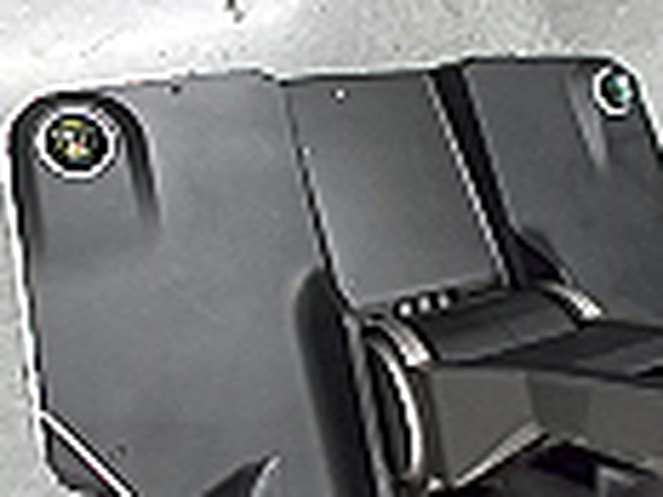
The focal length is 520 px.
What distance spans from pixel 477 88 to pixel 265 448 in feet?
1.321

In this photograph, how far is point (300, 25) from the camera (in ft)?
2.631

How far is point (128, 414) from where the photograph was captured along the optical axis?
39.0 cm

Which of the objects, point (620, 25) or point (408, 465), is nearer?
point (408, 465)

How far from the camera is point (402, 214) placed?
51.2cm

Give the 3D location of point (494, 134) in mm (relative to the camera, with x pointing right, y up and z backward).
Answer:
(167, 117, -527)

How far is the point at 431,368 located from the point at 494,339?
7.5cm

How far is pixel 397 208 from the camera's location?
51.4 centimetres

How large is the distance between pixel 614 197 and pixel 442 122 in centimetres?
19.9

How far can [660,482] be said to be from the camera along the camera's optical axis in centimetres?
23.1

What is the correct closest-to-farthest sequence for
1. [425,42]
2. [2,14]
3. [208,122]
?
[208,122]
[2,14]
[425,42]

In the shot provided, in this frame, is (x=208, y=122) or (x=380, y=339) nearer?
(x=380, y=339)

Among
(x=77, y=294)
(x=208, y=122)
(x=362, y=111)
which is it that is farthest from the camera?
(x=362, y=111)

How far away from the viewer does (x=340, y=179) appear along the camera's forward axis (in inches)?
20.02

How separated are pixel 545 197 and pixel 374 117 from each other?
0.639 feet

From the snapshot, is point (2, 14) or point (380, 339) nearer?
point (380, 339)

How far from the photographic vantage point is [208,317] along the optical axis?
16.32 inches

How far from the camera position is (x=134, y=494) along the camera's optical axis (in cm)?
37.9

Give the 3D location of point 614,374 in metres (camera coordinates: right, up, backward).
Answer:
(0.136, -0.061, -0.245)

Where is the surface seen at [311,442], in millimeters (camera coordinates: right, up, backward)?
(-15, -152, -403)

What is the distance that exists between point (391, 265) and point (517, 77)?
25.3 cm

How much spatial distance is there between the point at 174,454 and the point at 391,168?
326 millimetres

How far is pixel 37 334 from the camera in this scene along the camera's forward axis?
0.386m
